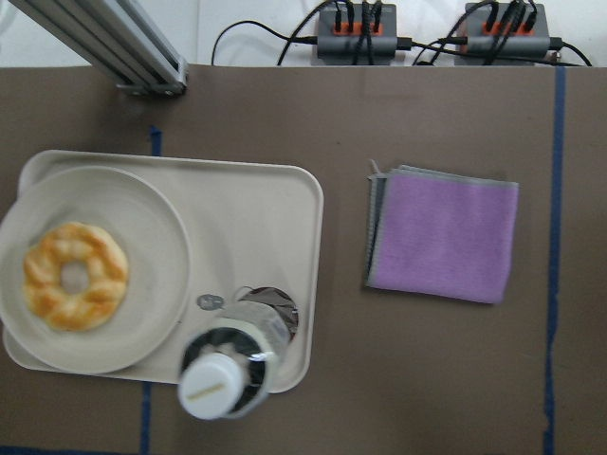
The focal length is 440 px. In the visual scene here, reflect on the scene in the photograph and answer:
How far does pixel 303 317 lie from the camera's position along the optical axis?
0.432m

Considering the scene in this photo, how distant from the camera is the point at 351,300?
1.418 ft

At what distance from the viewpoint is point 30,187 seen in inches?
16.51

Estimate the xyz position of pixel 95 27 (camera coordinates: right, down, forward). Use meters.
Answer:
(-0.149, -0.142, 0.311)

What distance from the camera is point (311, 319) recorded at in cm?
42.6

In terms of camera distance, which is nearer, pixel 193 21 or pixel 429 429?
pixel 429 429

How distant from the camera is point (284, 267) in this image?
43.5 cm

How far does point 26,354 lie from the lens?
440 millimetres

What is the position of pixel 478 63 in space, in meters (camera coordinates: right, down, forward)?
(0.204, -0.190, 0.514)

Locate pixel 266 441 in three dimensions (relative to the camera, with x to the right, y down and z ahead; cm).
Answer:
(-3.8, 21.2, 43.2)

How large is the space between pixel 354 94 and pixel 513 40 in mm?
216

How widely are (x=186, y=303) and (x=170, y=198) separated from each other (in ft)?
0.351

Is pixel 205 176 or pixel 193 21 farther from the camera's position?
pixel 193 21

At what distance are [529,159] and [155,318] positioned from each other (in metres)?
0.399

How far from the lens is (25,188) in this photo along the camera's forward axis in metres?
0.444

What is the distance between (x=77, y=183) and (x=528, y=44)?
51.4 cm

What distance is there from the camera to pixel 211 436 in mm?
435

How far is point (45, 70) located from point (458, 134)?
1.410 ft

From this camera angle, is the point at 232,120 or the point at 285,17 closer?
the point at 232,120

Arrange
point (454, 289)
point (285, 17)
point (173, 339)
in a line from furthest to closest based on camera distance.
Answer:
point (285, 17)
point (173, 339)
point (454, 289)

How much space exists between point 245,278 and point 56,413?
0.781 feet

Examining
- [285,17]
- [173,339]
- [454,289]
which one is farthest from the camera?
[285,17]

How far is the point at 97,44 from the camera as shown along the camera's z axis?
0.338m
